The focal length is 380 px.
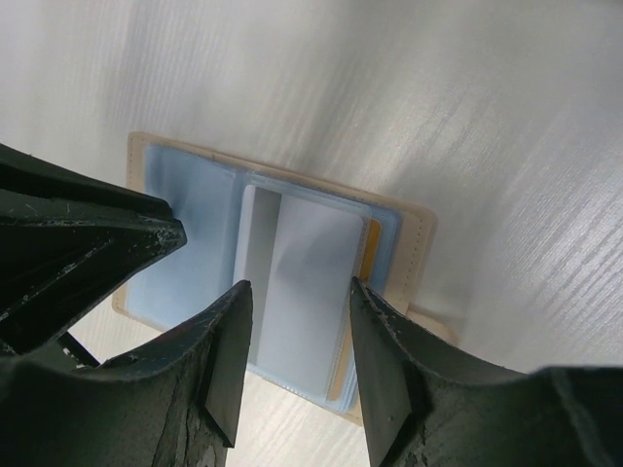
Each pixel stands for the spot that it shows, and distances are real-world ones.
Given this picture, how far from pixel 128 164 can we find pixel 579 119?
0.203m

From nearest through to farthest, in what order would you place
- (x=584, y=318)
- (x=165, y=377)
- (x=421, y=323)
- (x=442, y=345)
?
(x=165, y=377)
(x=442, y=345)
(x=584, y=318)
(x=421, y=323)

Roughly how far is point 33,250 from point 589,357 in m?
0.189

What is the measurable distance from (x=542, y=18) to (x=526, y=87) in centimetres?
1.9

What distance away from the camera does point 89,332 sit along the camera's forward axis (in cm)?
26.3

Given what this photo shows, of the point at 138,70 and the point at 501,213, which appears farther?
the point at 138,70

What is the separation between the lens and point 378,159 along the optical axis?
0.144m

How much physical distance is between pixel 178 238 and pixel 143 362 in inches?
4.46

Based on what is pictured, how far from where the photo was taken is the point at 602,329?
0.403 feet

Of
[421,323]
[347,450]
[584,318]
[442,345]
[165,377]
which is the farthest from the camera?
[347,450]

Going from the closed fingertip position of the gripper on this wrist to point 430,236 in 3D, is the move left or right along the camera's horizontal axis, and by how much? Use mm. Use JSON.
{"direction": "right", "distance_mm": 48}

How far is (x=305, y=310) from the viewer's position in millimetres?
174

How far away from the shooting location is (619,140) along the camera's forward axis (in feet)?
0.362

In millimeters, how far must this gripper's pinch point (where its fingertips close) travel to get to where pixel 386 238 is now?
38

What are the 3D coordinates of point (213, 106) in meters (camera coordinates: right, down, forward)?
(-0.044, -0.059, 0.172)

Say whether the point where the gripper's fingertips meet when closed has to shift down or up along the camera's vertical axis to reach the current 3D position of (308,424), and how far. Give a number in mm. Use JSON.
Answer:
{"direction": "down", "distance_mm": 74}

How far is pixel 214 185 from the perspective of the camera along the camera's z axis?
0.598 feet

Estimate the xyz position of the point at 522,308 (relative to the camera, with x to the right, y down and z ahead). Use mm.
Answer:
(74, 25, 132)

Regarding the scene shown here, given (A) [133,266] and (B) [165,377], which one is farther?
(A) [133,266]

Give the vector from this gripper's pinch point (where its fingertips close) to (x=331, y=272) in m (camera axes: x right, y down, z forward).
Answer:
(0.012, -0.005, 0.015)

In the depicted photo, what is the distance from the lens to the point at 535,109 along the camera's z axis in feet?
0.386

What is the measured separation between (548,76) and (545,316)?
0.078m

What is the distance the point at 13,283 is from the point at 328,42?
0.139 metres

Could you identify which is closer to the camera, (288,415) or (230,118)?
(230,118)

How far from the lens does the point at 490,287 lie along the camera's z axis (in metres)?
0.136

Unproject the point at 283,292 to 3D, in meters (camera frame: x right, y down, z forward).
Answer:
(-0.013, 0.026, 0.177)

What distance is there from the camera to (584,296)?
123 mm
